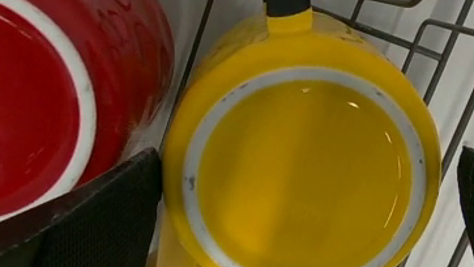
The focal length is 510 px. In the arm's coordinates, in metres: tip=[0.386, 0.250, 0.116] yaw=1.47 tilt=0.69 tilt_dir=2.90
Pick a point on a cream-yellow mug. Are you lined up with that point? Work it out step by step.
Cream-yellow mug: at (303, 149)
Where the gripper would land if lowered straight down: (306, 160)
Error right in the image ≈ -0.001 m
Error up in the image ≈ 0.005 m
Image right, in the arm's axes = (cos(yaw), sin(yaw)) = (cos(1.47), sin(1.47)) = (0.101, 0.995)
Image up, in the arm's axes = (-sin(yaw), cos(yaw)) = (-0.995, 0.101)
Move = error right * image right + error up * image up = -0.001 * (0.101, 0.995) + 0.005 * (-0.995, 0.101) = (-0.005, 0.000) m
New position = tip + move = (0.386, 0.250) + (-0.005, 0.000) = (0.381, 0.250) m
Length of the move = sqrt((-0.005)^2 + 0.000^2) = 0.005 m
Lined up (within 0.02 m)? 0.005 < 0.02, so yes
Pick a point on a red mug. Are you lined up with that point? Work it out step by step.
Red mug: at (35, 45)
Where the gripper would land if lowered straight down: (306, 160)
Error right in the image ≈ -0.068 m
Error up in the image ≈ 0.035 m
Image right, in the arm's axes = (cos(yaw), sin(yaw)) = (cos(1.47), sin(1.47)) = (0.101, 0.995)
Image up, in the arm's axes = (-sin(yaw), cos(yaw)) = (-0.995, 0.101)
Move = error right * image right + error up * image up = -0.068 * (0.101, 0.995) + 0.035 * (-0.995, 0.101) = (-0.042, -0.064) m
New position = tip + move = (0.386, 0.250) + (-0.042, -0.064) = (0.344, 0.186) m
Length of the move = sqrt((-0.042)^2 + (-0.064)^2) = 0.077 m
Lined up (within 0.02 m)? 0.077 >= 0.02, so no
